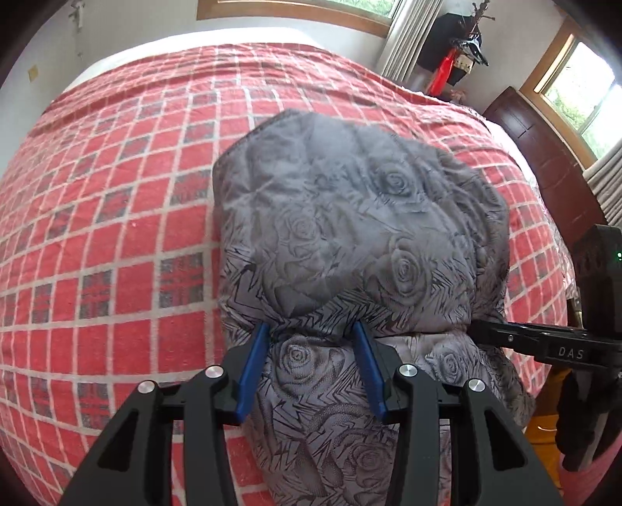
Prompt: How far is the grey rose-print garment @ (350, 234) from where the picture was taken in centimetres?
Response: Approximately 12.3 cm.

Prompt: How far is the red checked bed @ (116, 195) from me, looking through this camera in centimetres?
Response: Approximately 19.3 cm.

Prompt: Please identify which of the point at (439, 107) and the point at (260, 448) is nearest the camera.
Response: The point at (260, 448).

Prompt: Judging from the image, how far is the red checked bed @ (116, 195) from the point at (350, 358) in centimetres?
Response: Approximately 28.0 cm.

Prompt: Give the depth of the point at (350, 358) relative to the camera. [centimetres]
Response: Approximately 11.0 cm.

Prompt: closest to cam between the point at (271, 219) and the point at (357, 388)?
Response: The point at (357, 388).

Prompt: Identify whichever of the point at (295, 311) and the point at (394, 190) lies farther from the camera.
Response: The point at (394, 190).

